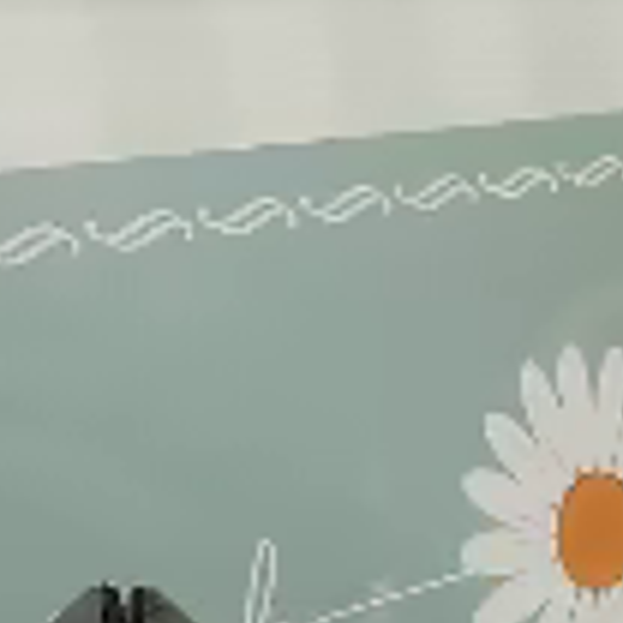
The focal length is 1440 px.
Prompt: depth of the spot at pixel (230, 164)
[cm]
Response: That's 38.9 cm.

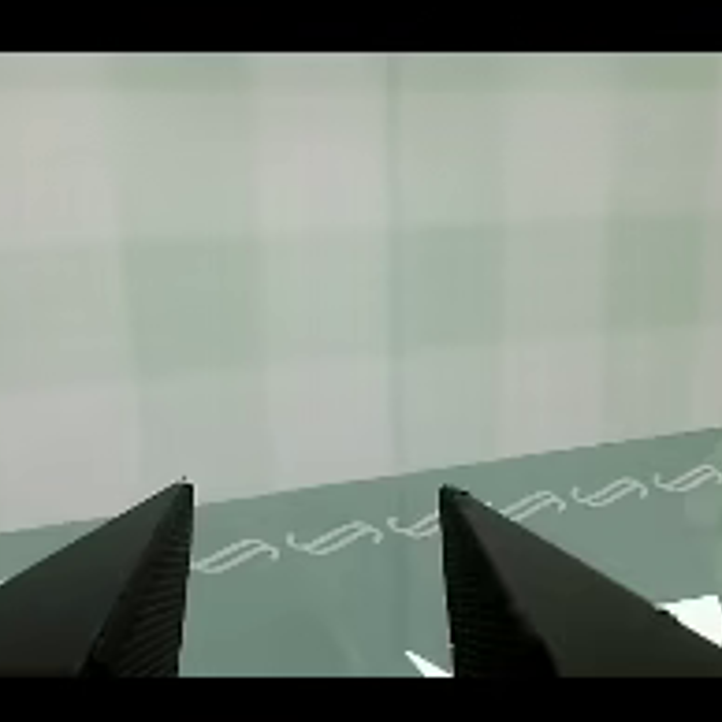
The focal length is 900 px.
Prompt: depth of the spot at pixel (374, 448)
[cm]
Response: That's 28.0 cm.

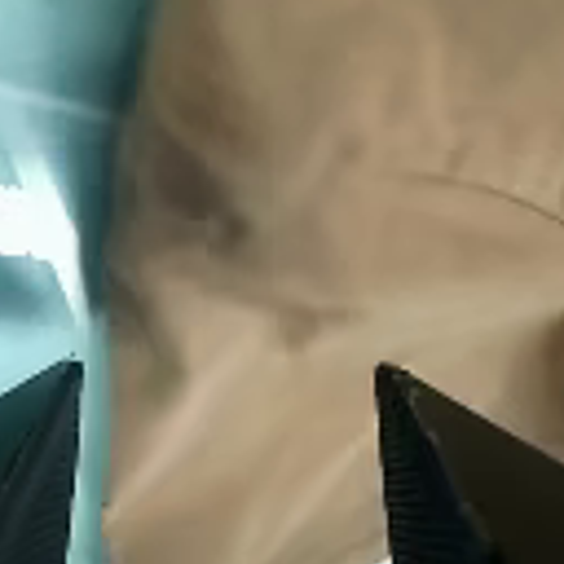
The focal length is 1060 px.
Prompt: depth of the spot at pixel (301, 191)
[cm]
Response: That's 18.9 cm.

